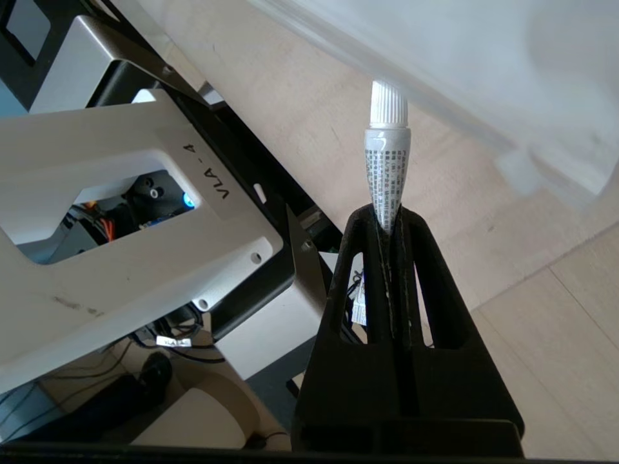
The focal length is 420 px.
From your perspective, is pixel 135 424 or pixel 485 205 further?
pixel 135 424

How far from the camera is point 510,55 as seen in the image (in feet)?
0.500

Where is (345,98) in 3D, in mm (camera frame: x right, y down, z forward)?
(17, -62, 192)

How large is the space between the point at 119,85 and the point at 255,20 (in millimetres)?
272

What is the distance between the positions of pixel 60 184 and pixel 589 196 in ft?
1.074

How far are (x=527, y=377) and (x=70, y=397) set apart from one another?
5.273 ft

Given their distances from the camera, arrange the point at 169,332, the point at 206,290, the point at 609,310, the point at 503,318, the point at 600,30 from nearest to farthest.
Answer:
the point at 600,30, the point at 206,290, the point at 169,332, the point at 609,310, the point at 503,318

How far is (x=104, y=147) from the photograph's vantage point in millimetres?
331

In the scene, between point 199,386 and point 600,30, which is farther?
point 199,386

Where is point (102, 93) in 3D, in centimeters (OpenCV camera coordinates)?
(-20.2, -13.7, 42.6)

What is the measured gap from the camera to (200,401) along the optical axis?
1.582 m

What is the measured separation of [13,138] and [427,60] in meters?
0.267

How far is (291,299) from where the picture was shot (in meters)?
0.394

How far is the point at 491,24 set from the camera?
0.152m

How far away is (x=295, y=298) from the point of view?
0.391m

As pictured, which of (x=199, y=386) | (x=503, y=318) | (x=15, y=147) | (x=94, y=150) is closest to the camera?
(x=15, y=147)

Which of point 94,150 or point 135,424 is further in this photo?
point 135,424

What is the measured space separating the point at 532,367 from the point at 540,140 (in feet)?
3.428

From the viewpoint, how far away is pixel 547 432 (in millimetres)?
1043

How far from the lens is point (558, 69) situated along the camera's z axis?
146 millimetres

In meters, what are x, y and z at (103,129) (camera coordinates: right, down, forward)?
(-0.161, -0.080, 0.340)

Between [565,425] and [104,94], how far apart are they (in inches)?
48.09

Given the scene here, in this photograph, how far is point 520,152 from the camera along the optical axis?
0.530 ft
